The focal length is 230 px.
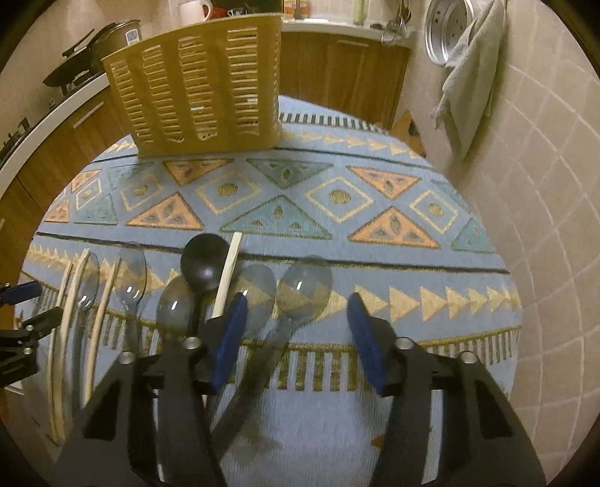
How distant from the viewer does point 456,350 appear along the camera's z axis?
13.3cm

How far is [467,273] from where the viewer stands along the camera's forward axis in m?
0.17

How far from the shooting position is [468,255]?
0.582ft

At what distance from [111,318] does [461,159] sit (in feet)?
2.18

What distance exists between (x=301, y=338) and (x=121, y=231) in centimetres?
18.9

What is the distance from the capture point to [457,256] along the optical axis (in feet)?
0.58

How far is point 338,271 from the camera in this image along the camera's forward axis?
0.542 feet

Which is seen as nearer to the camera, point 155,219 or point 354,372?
point 354,372

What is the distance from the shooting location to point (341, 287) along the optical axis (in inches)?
6.25

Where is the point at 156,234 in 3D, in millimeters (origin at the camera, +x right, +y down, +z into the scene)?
(-125, -8, 173)

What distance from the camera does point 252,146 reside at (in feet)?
0.76

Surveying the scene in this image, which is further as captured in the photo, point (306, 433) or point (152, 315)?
point (152, 315)

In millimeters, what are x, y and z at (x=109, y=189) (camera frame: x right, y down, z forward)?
(-228, -66, 200)

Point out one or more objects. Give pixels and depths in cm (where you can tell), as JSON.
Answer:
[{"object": "blue patterned cloth", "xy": [338, 195], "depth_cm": 20.4}, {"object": "hanging towel", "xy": [473, 75]}, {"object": "black spoon", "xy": [203, 262], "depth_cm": 14.7}, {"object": "tiled wall", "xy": [544, 187]}, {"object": "clear spoon", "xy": [304, 285]}]

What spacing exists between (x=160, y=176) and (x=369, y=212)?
0.718ft

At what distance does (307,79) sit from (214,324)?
121.4cm

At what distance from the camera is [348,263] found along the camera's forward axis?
0.17m

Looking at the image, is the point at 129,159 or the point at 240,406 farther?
the point at 129,159
